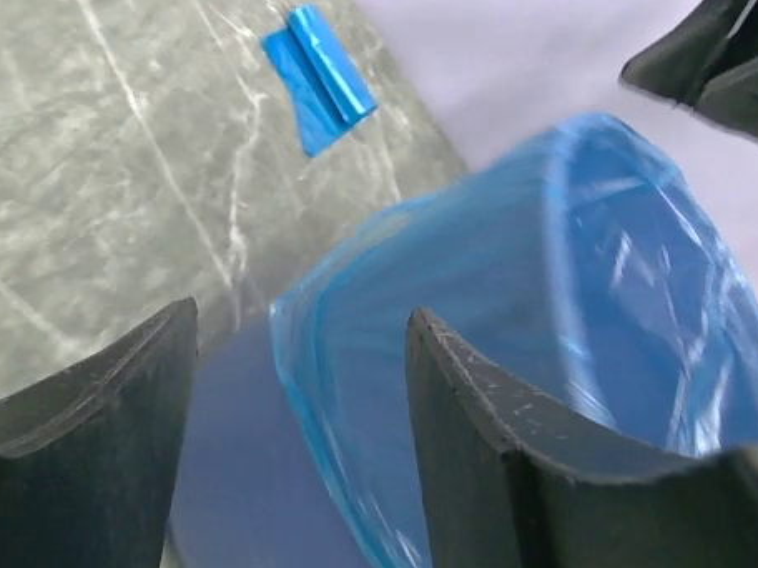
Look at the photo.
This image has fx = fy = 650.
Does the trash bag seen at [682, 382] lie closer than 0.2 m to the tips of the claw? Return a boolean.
false
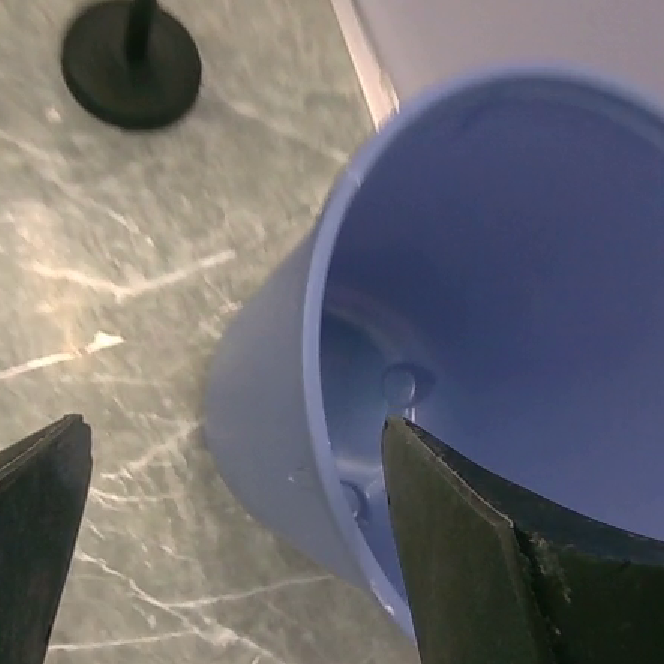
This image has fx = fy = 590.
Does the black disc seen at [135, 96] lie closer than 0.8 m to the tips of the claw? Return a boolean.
true
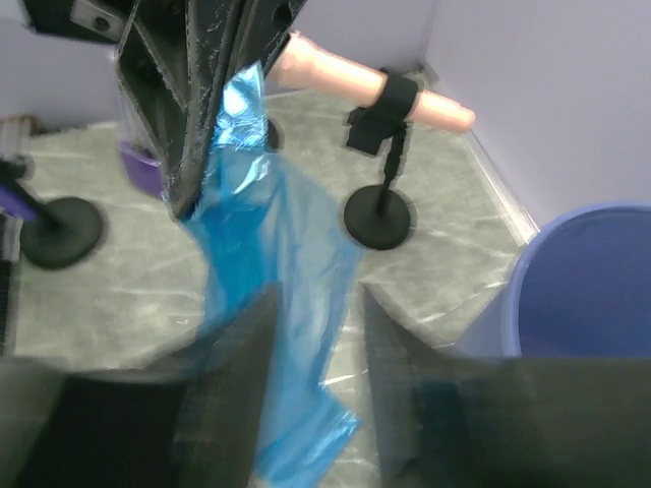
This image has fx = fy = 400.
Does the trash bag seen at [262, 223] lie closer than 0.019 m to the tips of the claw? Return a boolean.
false
